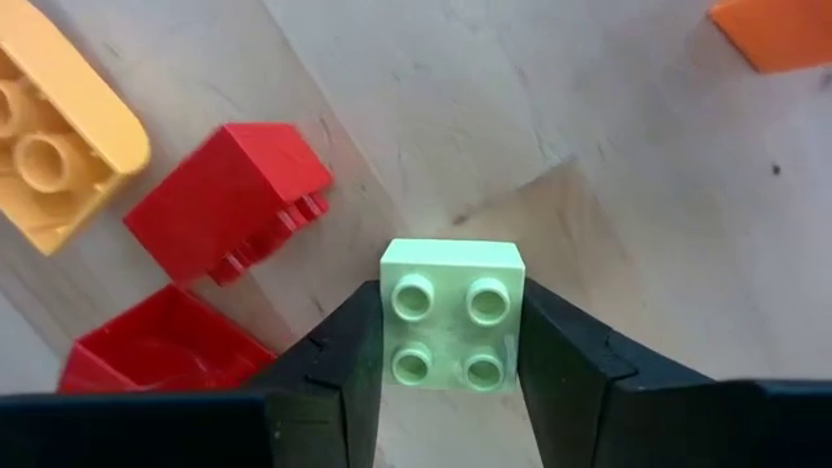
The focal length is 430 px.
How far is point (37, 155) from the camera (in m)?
0.097
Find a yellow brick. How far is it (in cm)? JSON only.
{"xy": [59, 144], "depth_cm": 9.4}
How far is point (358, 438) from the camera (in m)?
0.064
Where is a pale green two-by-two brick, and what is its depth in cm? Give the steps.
Position in the image: (454, 312)
Opposite edges: (448, 389), (453, 240)
Size in the image = √((453 − 448)² + (389 − 240)²) = 149 px
True size ≈ 3.5 cm
Distance = focal length × true size / size in the image = 430 × 3.5 / 149 = 10.1 cm
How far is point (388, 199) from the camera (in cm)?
11.0
